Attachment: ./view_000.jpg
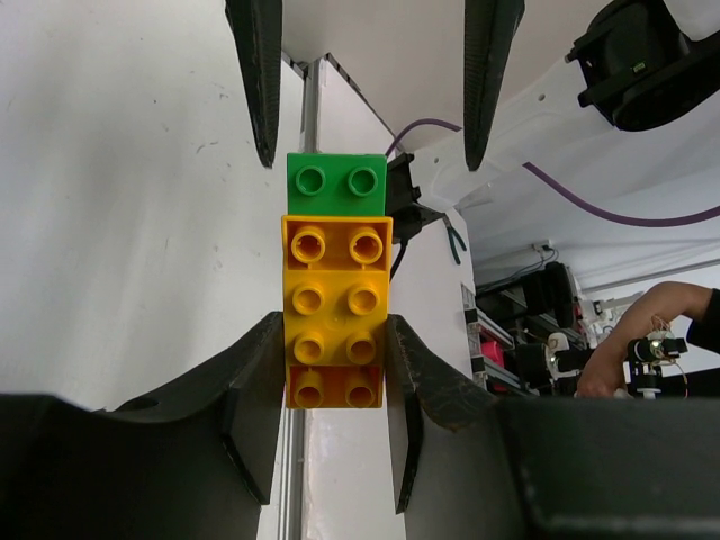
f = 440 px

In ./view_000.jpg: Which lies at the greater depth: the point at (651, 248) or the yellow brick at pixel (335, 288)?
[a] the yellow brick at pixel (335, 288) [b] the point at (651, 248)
[b]

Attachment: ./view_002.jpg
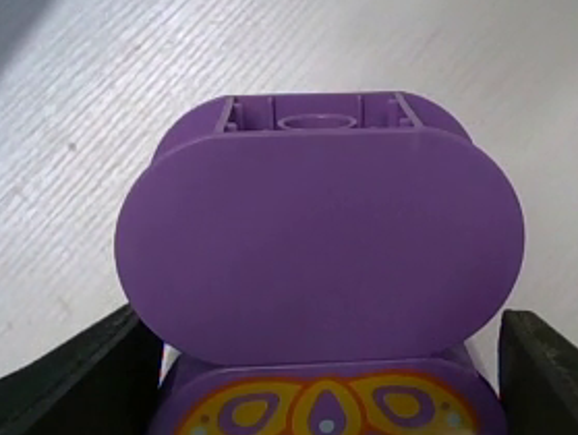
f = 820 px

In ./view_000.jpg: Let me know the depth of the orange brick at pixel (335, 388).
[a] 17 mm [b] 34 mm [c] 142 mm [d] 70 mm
[c]

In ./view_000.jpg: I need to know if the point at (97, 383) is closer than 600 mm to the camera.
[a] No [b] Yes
[b]

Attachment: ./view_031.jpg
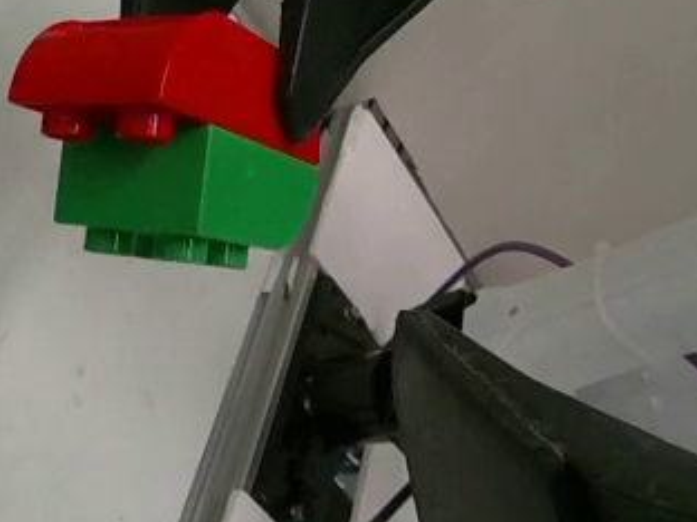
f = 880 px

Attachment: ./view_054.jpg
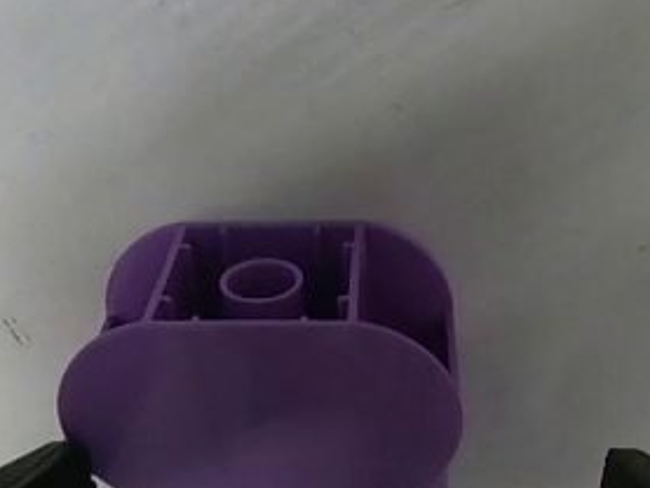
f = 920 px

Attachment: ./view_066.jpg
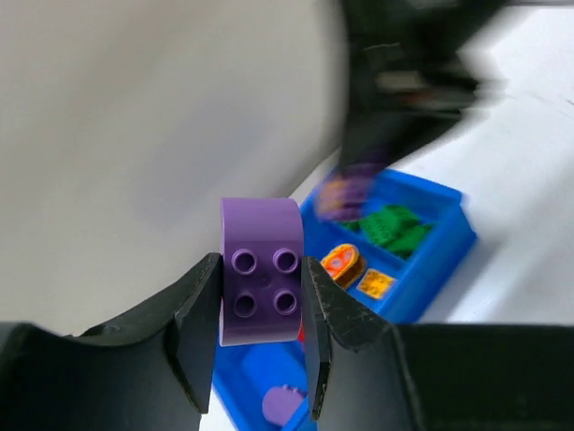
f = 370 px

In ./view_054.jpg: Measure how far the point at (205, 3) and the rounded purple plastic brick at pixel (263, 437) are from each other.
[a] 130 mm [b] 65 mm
[b]

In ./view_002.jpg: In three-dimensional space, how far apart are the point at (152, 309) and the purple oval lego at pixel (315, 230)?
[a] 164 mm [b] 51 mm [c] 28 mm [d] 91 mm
[c]

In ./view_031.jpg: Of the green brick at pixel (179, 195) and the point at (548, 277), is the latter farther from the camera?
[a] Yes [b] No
[a]

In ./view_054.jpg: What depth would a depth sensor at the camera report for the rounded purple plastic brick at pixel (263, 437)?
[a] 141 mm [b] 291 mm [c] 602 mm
[a]

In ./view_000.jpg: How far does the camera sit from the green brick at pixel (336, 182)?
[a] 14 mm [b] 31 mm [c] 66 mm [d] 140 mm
[d]

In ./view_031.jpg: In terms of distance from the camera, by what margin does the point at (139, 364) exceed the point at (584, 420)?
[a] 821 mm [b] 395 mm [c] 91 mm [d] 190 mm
[b]

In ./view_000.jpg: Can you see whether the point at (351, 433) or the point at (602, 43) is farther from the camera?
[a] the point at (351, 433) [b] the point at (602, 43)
[a]

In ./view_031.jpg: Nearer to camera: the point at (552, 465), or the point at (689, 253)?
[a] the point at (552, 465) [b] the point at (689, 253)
[a]

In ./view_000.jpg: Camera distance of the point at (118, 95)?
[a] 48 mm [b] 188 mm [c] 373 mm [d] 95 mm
[c]

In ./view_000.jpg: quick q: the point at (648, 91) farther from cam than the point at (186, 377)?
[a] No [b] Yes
[b]

